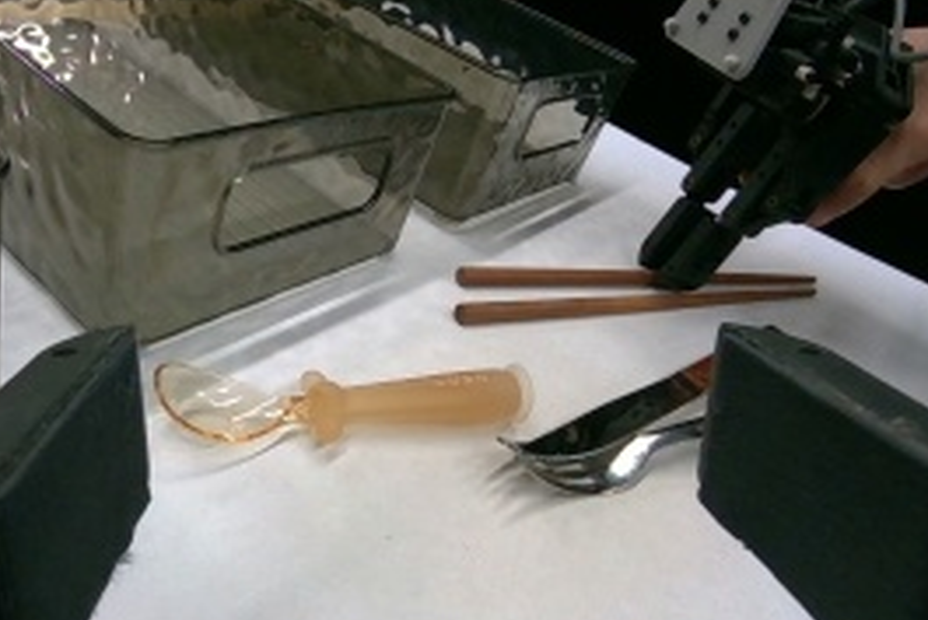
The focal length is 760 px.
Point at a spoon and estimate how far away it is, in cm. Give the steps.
Position in the image: (225, 411)
Edge pixels: (159, 402), (530, 406)
Size in the image = √((530 - 159)² + (406 - 402)²) = 371 px
Actual size ≈ 12.6 cm
Distance from the camera = focal length × actual size / size in the image = 760 × 12.6 / 371 = 25.8 cm
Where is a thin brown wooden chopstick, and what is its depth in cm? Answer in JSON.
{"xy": [572, 306], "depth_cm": 34.1}
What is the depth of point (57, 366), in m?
0.09
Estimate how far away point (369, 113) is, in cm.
26.2
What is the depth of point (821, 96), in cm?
32.3
